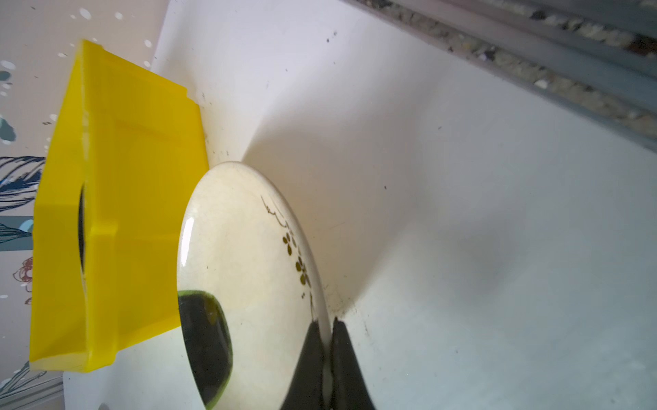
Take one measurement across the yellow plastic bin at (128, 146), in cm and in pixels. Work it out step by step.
Physical size ≈ 23.0 cm
Opposite edges: (87, 371), (143, 69)
Size in the image = √((143 - 87)² + (371 - 69)²) = 307 px
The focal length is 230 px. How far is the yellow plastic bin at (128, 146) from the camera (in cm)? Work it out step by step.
Depth = focal length · physical size / size in the image = 230 · 23.0 / 307 = 17.2 cm
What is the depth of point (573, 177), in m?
0.093
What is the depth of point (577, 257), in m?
0.091
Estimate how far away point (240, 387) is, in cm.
14.4
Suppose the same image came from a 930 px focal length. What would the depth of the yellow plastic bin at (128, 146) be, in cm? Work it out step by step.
Depth = focal length · physical size / size in the image = 930 · 23.0 / 307 = 69.7 cm
